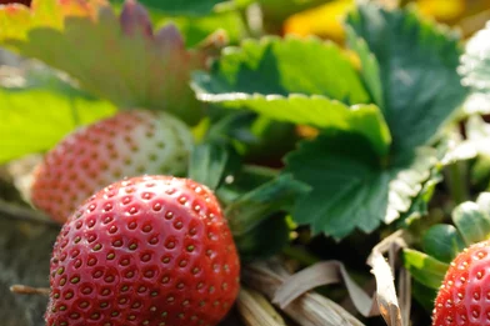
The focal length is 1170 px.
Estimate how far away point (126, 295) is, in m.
0.20
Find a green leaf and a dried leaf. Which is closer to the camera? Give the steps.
Green leaf: at (295, 88), depth ≈ 24.6 cm
Dried leaf: at (310, 309), depth ≈ 21.8 cm
Compare the depths: 21.8 < 24.6
Answer: dried leaf
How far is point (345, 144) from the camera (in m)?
0.24
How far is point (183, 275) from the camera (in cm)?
20.3
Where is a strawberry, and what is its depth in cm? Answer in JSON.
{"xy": [143, 269], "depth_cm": 20.1}
